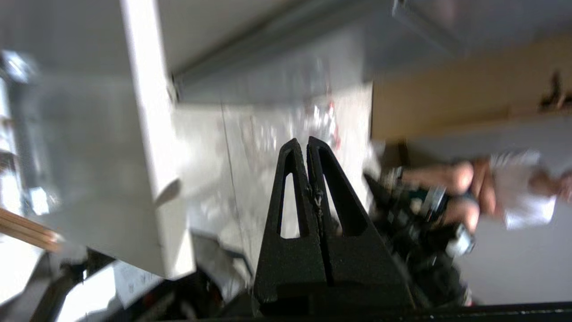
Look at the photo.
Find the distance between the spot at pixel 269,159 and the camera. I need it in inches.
52.6 inches.
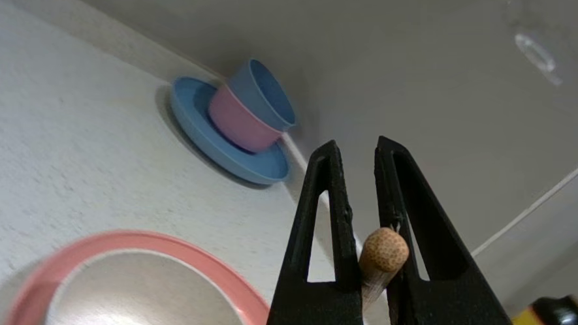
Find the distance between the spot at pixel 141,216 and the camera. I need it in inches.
14.1 inches.
